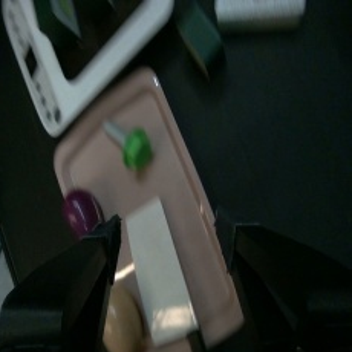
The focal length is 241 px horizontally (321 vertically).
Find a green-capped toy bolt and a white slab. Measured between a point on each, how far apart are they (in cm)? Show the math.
Green-capped toy bolt: pixel (138, 149), depth: about 23.0 cm
White slab: pixel (160, 276), depth: about 24.1 cm
Gap in the image plane: about 9.6 cm
Depth gap = 24.1 - 23.0 = 1.1 cm
Total distance = sqrt(gap in the image plane^2 + depth gap^2) = sqrt(9.6^2 + 1.1^2) = 9.7 cm
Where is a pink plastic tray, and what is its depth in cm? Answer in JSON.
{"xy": [191, 184], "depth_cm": 23.7}
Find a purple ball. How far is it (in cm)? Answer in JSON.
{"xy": [80, 210], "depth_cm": 24.8}
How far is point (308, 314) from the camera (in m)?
0.070
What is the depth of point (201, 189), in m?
0.231
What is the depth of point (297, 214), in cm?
21.0
